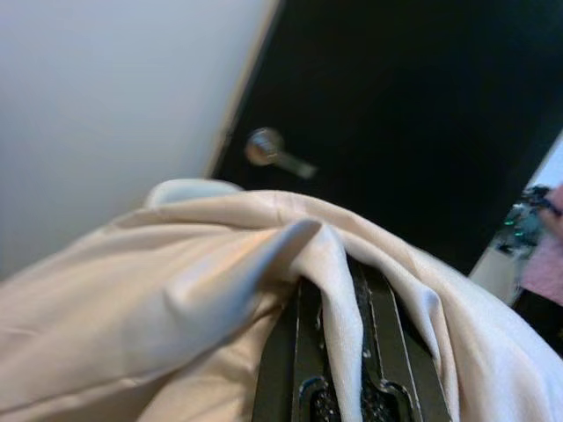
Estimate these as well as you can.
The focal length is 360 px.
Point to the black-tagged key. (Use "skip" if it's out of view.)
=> skip
Find the real distance, not the image one, between the point at (238, 384) and the point at (435, 382). No need to be exact. Say it as you would aloud.
=> Forty millimetres.
In this photo, does the door handle lie less than 300 millimetres from the point the shot was taken from? Yes or no? (Use "skip" if it's out of view.)
=> No.
